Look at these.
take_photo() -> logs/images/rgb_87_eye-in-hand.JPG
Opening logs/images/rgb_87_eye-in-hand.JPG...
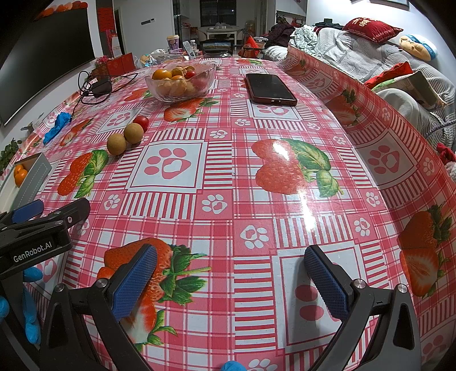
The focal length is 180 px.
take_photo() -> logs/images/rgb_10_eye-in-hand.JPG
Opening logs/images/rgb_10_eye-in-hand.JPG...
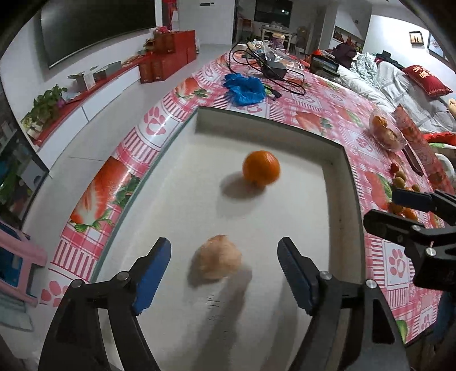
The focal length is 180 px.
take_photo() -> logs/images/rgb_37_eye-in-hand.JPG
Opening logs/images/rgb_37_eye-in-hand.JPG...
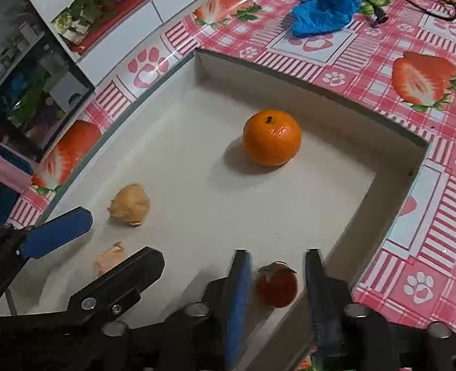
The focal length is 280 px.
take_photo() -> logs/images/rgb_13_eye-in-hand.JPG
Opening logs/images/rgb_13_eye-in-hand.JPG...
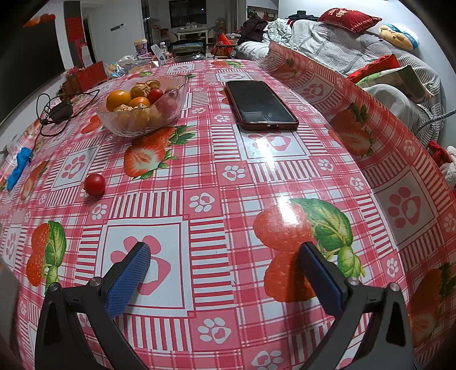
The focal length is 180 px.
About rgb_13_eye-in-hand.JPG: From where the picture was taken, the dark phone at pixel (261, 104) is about 21cm away.
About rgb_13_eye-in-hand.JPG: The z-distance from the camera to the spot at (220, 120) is 20cm.
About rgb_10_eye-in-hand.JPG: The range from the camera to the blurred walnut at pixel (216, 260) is 11cm.
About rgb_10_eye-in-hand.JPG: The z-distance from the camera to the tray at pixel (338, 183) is 19cm.
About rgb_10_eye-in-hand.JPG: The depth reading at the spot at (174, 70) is 176cm.
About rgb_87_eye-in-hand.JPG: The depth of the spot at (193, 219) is 13cm.
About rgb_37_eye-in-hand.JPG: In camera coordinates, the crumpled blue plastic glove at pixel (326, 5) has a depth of 25cm.
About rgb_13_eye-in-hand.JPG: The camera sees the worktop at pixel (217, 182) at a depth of 14cm.
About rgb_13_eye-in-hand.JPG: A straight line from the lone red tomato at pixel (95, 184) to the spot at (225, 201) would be 12cm long.
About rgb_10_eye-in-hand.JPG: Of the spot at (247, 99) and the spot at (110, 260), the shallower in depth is the spot at (110, 260).
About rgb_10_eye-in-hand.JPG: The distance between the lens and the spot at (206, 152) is 21cm.
